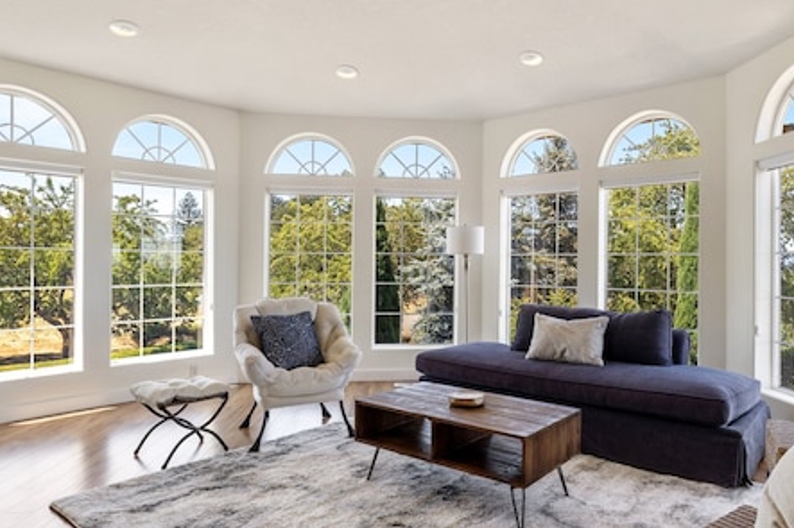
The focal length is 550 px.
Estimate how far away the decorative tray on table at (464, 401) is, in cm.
304.5
